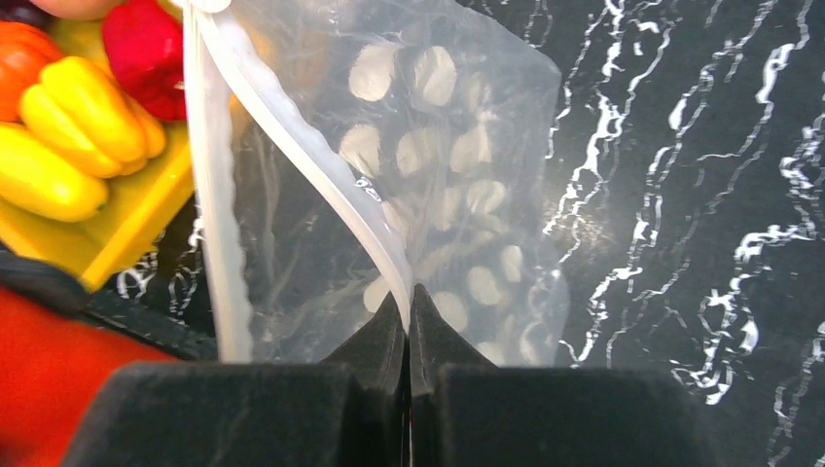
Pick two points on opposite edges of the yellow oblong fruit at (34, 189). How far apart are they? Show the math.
Physical size ≈ 5.0 cm
Edges: (22, 208), (58, 156)
Apparent size = √((58 − 22)² + (208 − 156)²) = 63 px
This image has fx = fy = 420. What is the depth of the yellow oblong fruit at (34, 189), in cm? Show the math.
Distance from the camera = focal length × physical size / apparent size = 420 × 5.0 / 63 = 33.3 cm
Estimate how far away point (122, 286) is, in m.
0.38
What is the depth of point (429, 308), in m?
0.12
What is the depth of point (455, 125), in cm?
38.8
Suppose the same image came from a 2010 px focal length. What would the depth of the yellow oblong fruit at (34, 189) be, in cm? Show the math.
Distance from the camera = focal length × physical size / apparent size = 2010 × 5.0 / 63 = 159.5 cm
